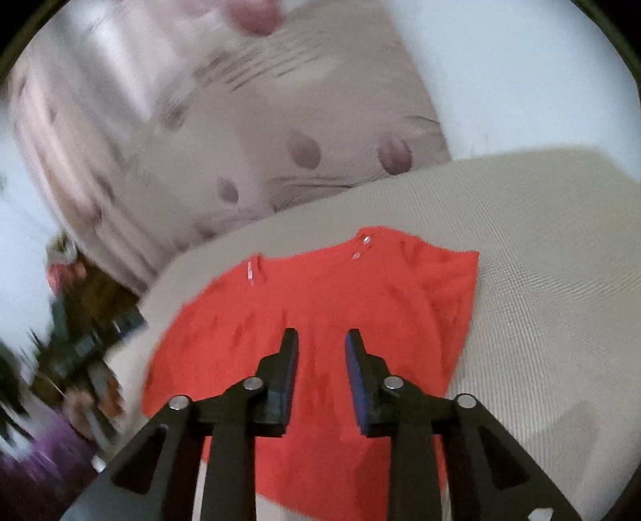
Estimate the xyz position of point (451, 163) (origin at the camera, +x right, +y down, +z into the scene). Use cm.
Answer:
(21.1, -17.3, 33.1)

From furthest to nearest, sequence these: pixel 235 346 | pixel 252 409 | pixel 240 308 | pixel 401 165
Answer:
pixel 401 165 → pixel 240 308 → pixel 235 346 → pixel 252 409

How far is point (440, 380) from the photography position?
12.7 cm

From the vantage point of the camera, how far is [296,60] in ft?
0.923

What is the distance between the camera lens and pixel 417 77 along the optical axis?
10.60 inches

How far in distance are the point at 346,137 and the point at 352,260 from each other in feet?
0.798

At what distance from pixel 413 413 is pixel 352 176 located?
42.9 cm

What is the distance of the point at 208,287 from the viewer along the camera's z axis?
1.270 ft

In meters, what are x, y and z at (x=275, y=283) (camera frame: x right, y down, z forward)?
(-0.056, 0.015, 0.307)

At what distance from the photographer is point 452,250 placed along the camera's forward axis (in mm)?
218

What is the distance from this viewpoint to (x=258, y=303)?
28.9 cm

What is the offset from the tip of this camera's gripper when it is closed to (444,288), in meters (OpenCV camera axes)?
(0.098, -0.022, 0.050)

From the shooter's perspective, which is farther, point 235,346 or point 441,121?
point 441,121

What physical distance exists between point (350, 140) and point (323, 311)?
12.01 inches

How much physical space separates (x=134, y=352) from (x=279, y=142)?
53.4 cm

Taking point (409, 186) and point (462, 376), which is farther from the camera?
point (409, 186)

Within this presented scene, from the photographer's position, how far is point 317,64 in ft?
0.934

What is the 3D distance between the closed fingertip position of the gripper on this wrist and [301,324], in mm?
103

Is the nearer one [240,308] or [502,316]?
[502,316]

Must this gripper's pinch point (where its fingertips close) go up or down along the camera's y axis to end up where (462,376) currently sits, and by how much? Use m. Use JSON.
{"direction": "down", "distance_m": 0.036}

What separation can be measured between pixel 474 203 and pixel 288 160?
0.323 m

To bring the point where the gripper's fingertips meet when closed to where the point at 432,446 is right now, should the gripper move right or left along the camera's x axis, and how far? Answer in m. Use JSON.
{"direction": "right", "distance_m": 0.029}

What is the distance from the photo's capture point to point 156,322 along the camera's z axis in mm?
452

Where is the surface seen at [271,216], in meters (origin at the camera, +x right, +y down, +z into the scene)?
(-0.107, -0.118, 0.524)

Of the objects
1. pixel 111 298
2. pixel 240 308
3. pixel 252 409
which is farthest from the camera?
pixel 111 298

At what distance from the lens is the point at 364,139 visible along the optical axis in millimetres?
373

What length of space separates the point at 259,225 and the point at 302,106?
0.877 feet
